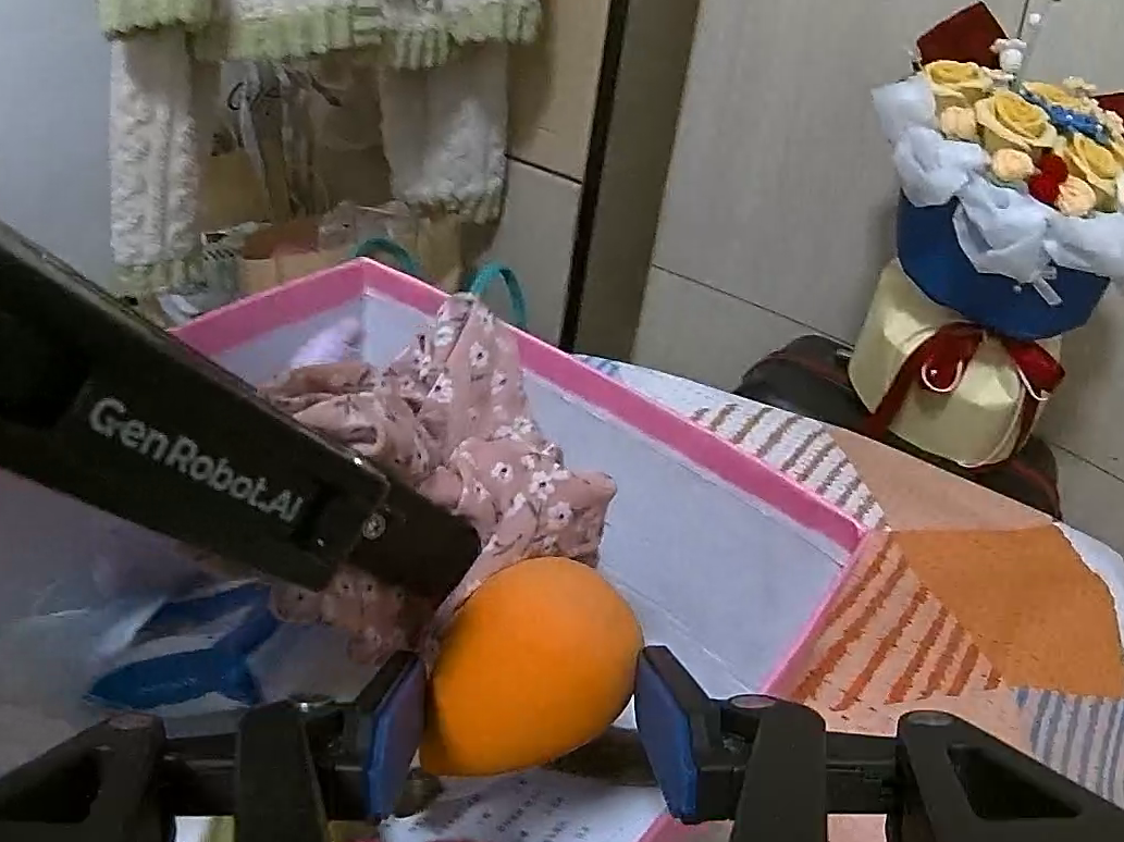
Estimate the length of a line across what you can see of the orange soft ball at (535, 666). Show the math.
True span ≈ 4.0 cm
Endpoints: (511, 773), (561, 557)
Span in pixels = √((561 - 511)² + (773 - 557)²) = 222 px
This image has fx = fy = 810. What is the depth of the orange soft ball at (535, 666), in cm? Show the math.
Distance from the camera = focal length × true span / span in pixels = 810 × 4.0 / 222 = 14.6 cm
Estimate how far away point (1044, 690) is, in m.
0.286
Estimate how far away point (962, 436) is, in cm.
64.5
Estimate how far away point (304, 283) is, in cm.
27.0
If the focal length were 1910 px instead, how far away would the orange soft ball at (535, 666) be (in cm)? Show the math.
Distance from the camera = focal length × true span / span in pixels = 1910 × 4.0 / 222 = 34.4 cm
